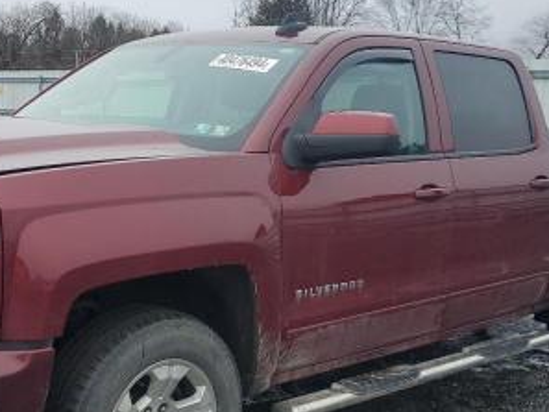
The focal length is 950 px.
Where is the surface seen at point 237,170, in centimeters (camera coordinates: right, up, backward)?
(-14, 13, -367)

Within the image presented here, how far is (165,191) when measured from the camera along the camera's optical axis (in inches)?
134

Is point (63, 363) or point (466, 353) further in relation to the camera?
point (466, 353)

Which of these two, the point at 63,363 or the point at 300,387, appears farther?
the point at 300,387

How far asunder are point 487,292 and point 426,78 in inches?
45.8

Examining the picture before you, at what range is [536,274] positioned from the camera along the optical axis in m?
5.51

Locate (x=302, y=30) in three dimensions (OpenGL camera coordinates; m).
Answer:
(0.12, 0.82, -4.57)

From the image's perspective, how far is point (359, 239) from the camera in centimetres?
415

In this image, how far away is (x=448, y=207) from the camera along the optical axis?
4678mm

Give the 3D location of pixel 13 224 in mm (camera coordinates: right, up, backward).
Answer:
(-817, -56, -2938)

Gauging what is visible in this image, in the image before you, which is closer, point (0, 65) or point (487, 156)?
point (487, 156)

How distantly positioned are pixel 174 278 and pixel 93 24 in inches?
2531

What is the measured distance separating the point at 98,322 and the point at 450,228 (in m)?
2.02

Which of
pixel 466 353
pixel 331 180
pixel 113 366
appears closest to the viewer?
pixel 113 366

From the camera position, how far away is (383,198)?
428 centimetres

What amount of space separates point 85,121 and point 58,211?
4.52ft

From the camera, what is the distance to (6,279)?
2914 millimetres

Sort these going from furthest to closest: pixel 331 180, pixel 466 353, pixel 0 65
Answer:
pixel 0 65 → pixel 466 353 → pixel 331 180

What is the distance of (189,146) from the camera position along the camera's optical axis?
3786 mm

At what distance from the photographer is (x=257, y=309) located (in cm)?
374

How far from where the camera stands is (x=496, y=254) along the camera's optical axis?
5092mm

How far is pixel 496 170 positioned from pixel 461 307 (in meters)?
0.74

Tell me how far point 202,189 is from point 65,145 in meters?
0.53
